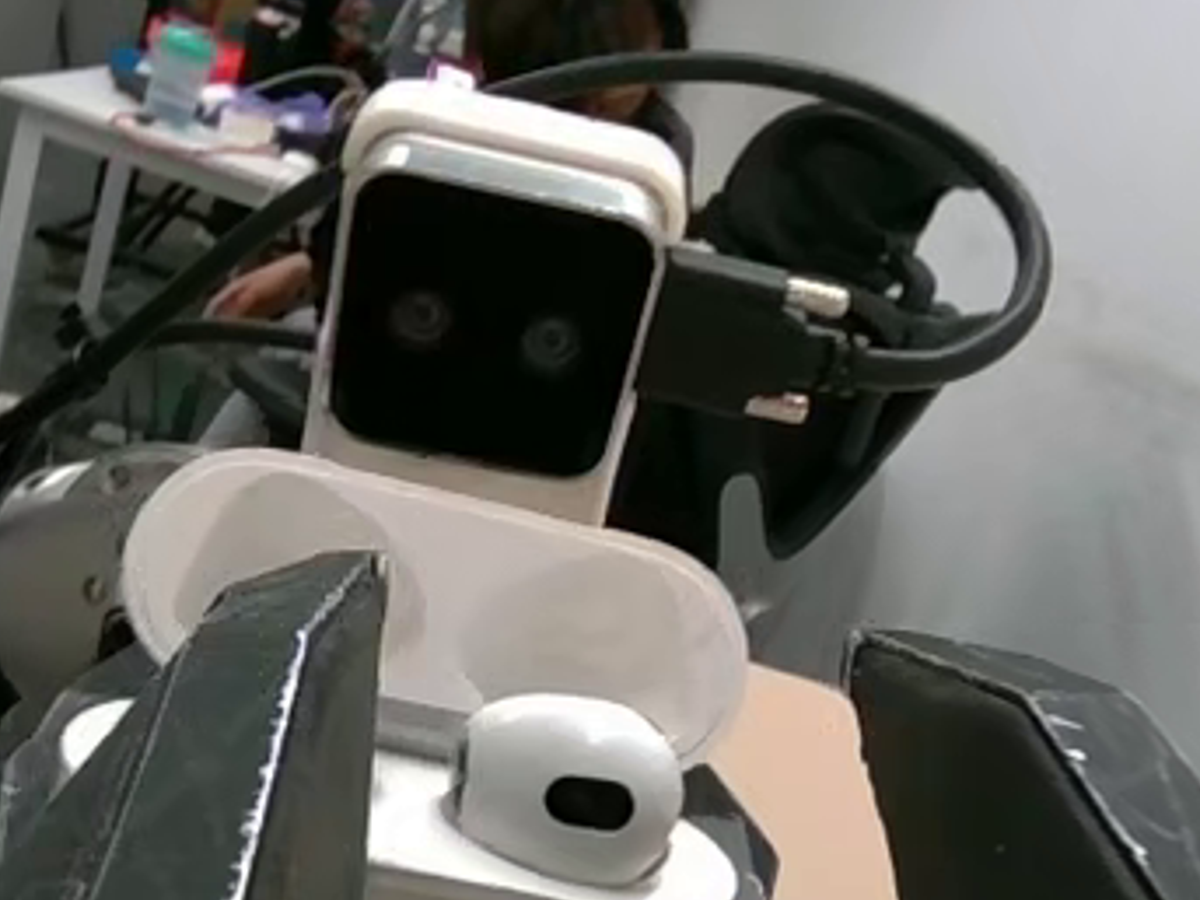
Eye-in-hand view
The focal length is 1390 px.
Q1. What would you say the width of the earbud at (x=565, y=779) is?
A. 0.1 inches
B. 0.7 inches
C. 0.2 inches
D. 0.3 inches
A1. B.

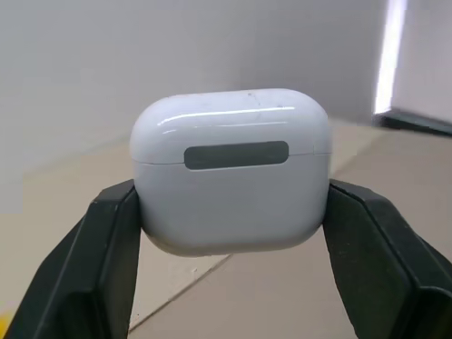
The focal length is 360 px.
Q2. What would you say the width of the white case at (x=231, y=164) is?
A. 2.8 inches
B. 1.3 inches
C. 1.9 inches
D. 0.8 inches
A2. C.

